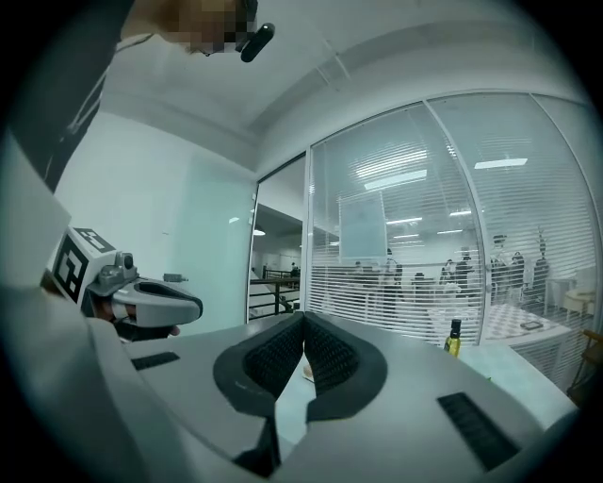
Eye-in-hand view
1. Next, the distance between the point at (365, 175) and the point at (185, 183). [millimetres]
1765 mm
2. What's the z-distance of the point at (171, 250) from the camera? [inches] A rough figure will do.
45 in
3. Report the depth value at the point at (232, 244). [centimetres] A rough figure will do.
160 cm
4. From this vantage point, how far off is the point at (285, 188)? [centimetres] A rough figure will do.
211 cm
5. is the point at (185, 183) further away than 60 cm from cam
Yes
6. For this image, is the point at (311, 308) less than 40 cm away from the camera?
No
